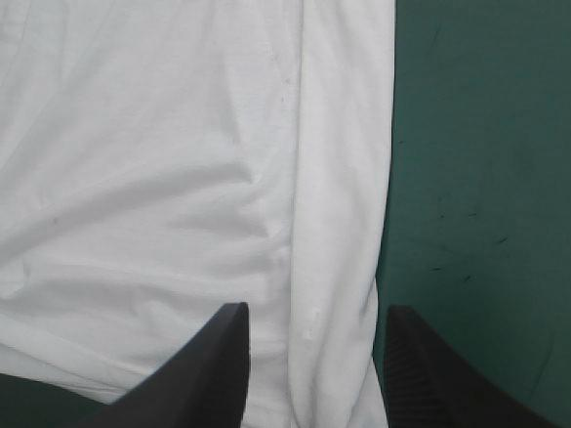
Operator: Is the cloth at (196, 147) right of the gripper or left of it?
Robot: Left
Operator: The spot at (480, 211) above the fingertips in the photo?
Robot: Yes
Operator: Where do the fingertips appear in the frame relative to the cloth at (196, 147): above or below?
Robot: Below
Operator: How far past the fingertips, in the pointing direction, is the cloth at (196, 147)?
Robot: 25.5 cm
